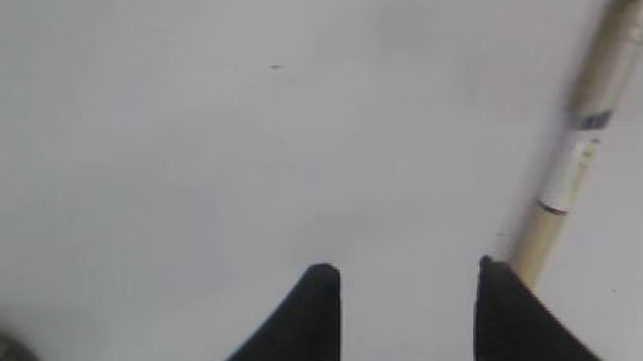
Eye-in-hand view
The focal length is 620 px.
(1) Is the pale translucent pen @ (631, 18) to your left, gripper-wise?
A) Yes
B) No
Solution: B
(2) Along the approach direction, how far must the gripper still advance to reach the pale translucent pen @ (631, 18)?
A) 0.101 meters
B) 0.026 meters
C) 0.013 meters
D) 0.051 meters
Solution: A
